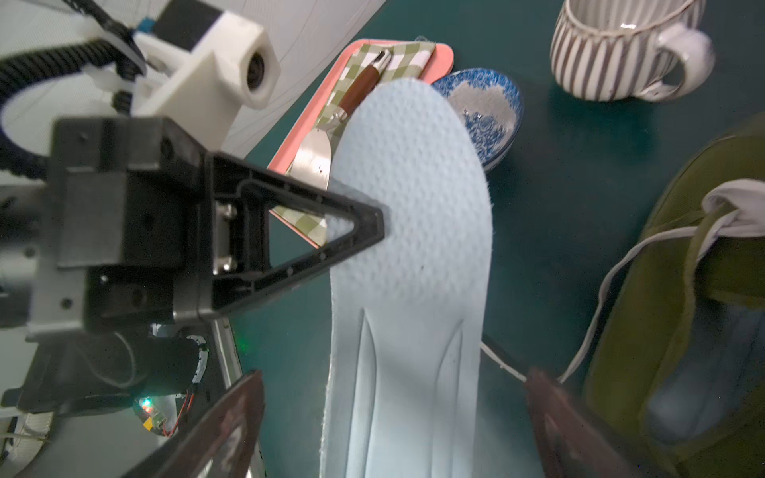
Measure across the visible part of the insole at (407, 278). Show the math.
Physical size ≈ 7.6 cm
Edge pixels: (330, 276), (488, 282)
Apparent size = √((488 - 330)² + (282 - 276)²) = 158 px
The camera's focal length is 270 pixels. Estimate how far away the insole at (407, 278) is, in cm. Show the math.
Distance = focal length · physical size / apparent size = 270 · 7.6 / 158 = 13.0 cm
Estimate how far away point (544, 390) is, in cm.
8.7
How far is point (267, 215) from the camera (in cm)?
12.7
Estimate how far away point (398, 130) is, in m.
0.13
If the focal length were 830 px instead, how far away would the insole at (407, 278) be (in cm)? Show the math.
Distance = focal length · physical size / apparent size = 830 · 7.6 / 158 = 39.9 cm
